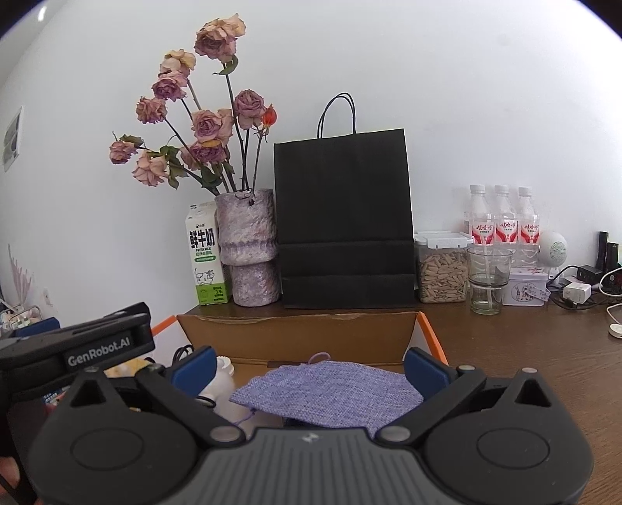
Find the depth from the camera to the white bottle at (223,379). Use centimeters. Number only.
26.3

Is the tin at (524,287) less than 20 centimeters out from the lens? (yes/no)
no

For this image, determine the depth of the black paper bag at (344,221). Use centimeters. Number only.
52.2

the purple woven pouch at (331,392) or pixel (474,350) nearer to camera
purple woven pouch at (331,392)

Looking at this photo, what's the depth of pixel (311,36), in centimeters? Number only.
51.2

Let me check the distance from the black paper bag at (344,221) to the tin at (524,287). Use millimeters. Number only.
373

